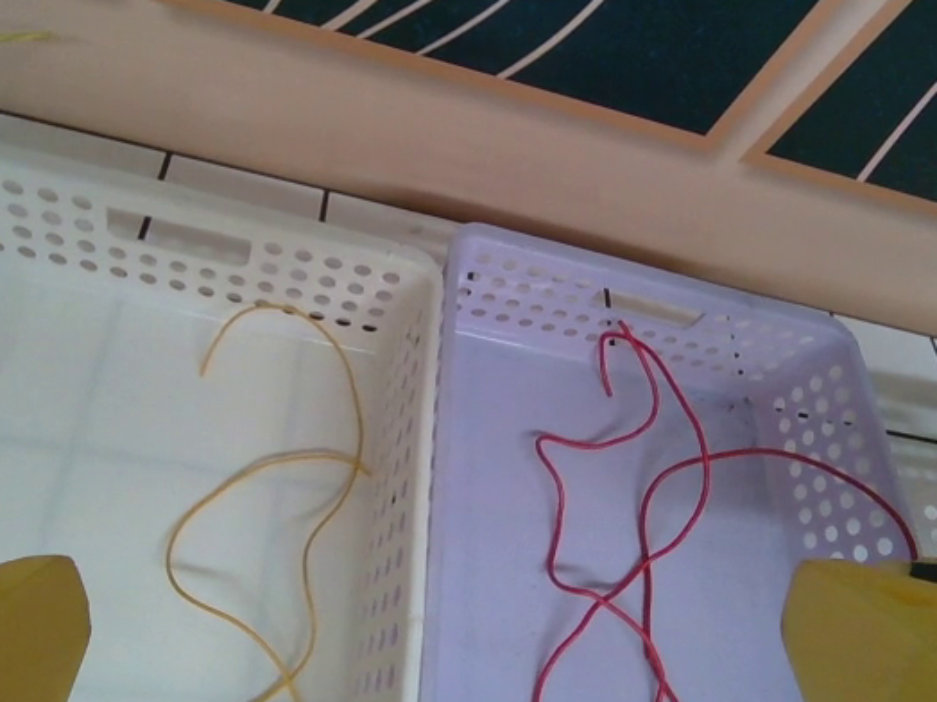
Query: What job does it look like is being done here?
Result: Sorting cords by color
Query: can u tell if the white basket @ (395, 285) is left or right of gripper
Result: left
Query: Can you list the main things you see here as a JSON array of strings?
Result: ["white plastic basket", "lavender plastic basket", "yellow cord", "red cords", "yellow gripper fingers", "dark panels with pale lines"]
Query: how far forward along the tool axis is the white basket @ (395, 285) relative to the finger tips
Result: 260 mm
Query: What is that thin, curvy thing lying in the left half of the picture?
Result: A yellow wire or cord
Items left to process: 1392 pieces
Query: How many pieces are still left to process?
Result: There are 1392 pieces left to process.
